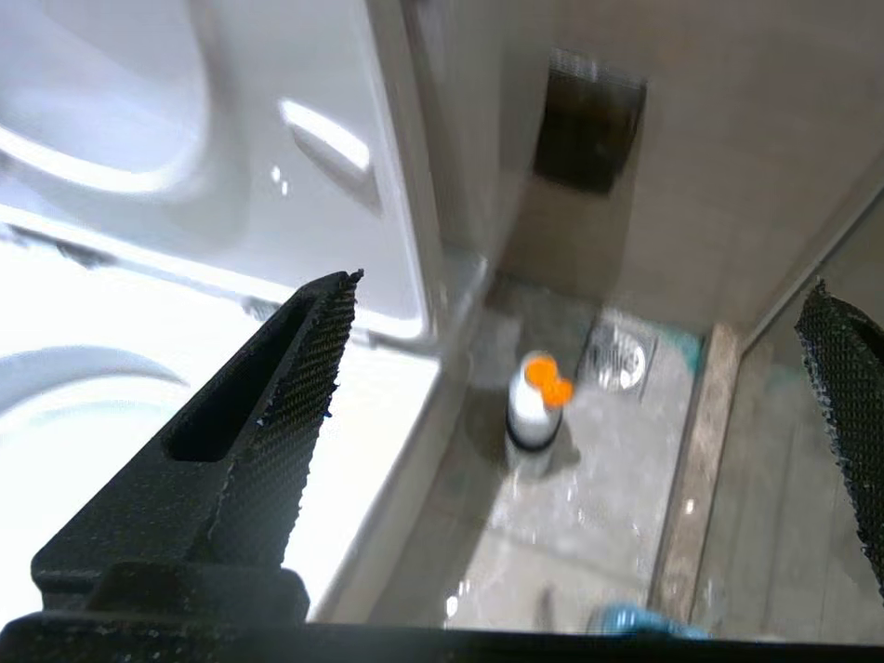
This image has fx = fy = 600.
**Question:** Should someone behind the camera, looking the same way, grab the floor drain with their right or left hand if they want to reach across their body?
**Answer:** Left

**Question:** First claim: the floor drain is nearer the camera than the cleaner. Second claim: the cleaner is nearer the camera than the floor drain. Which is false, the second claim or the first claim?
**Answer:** The first claim

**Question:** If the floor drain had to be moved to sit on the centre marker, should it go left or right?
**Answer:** Left

